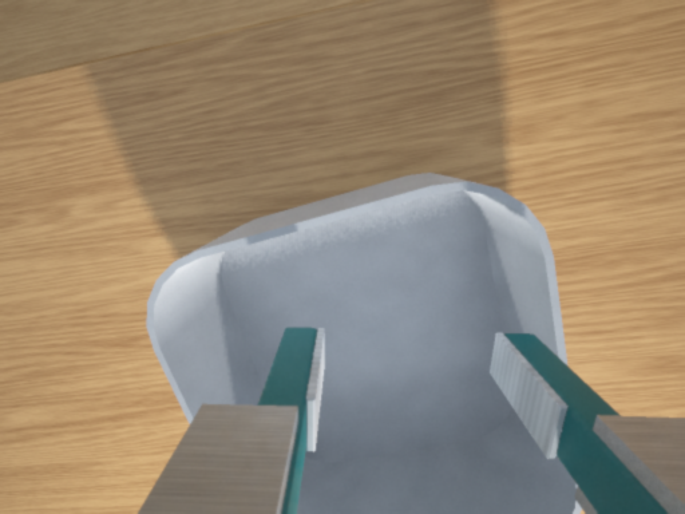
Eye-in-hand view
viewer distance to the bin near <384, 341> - 8.3 in
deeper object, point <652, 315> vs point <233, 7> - Point <233, 7>
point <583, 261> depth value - 7.5 in
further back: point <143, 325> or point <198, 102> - Point <143, 325>
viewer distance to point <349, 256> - 7.8 in
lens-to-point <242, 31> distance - 6.7 in
